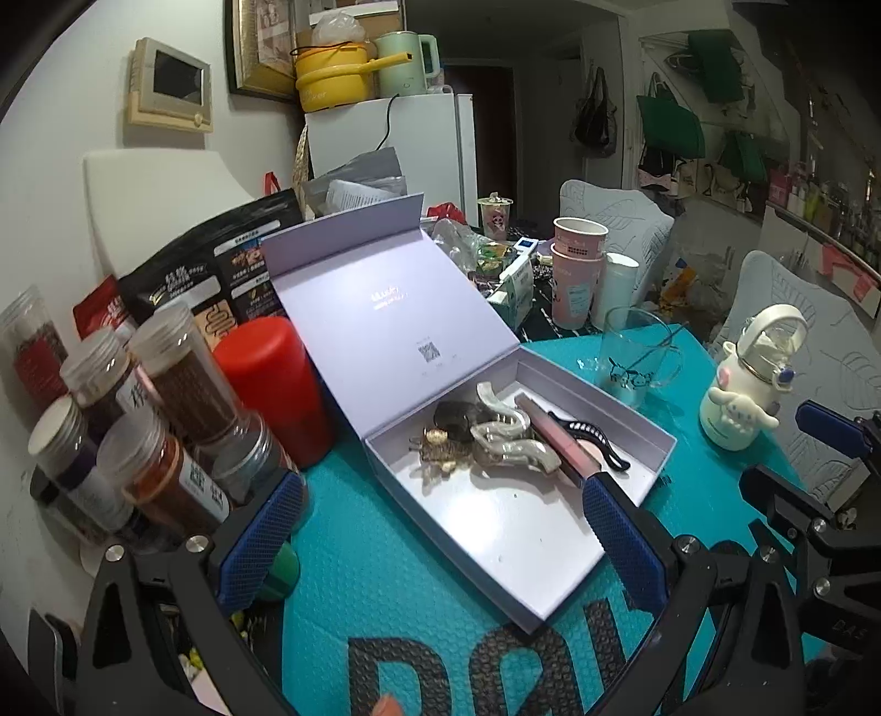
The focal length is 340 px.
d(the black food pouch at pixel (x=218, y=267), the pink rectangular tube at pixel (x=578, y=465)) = 420 mm.
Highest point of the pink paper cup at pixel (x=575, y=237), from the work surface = 163 mm.
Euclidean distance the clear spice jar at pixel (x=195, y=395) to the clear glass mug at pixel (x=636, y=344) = 409 mm.
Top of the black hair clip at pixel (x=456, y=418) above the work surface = 46 mm.
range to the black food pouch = 307 mm.
